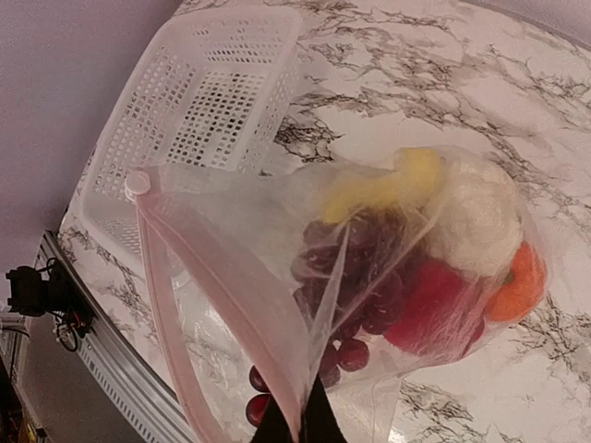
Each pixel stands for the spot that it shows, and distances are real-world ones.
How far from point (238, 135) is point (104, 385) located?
503mm

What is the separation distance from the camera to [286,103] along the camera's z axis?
1.319ft

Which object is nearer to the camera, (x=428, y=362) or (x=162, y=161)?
(x=428, y=362)

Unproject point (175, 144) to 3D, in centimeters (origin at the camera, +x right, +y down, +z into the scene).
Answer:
(-18.2, -12.1, 48.8)

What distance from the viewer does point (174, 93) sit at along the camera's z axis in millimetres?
479

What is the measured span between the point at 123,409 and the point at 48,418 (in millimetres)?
389

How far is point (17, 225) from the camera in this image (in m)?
0.567

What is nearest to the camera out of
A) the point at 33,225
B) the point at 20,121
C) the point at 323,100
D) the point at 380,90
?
the point at 380,90

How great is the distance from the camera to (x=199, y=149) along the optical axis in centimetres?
46.1

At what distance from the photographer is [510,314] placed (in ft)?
0.824

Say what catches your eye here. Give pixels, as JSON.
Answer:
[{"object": "orange fruit", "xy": [517, 281]}, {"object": "pinkish zipper", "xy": [223, 287]}]

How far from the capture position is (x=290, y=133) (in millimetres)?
405

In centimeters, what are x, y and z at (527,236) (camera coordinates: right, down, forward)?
(24.8, 1.9, 26.5)

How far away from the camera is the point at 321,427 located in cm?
6.2

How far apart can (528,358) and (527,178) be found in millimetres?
193

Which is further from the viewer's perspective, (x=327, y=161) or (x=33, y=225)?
(x=33, y=225)

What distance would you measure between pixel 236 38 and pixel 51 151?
51.4 centimetres

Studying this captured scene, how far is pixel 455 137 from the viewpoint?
0.319m
